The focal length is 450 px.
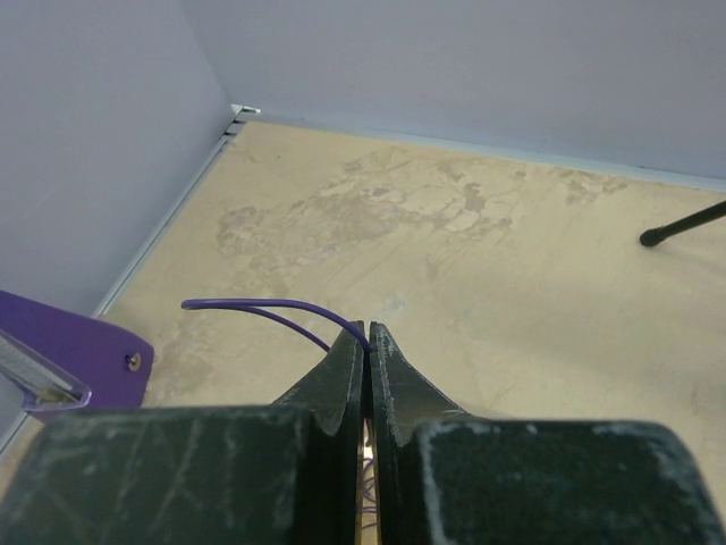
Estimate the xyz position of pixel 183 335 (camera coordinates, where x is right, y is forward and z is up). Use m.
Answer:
(-0.228, 0.538, -0.068)

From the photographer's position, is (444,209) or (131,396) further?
(444,209)

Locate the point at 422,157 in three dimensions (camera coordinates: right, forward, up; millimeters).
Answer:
(70, 621, 170)

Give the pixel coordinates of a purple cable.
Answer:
(255,302)

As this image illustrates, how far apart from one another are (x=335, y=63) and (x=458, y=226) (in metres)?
0.292

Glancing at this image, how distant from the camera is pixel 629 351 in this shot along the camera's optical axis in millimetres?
436

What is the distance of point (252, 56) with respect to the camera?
0.664m

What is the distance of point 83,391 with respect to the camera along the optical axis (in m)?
0.438

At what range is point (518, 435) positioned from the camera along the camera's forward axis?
1.27 inches

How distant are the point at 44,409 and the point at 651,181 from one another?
0.714 meters

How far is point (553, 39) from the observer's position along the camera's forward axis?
48.3 cm

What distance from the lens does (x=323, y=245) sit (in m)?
0.570

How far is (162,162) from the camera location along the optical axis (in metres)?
0.673

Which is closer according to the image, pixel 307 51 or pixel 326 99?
pixel 307 51

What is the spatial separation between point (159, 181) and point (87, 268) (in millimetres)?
166

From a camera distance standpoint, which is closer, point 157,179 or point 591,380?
point 591,380

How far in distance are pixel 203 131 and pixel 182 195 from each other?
0.124m

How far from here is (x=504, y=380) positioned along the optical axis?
0.444m
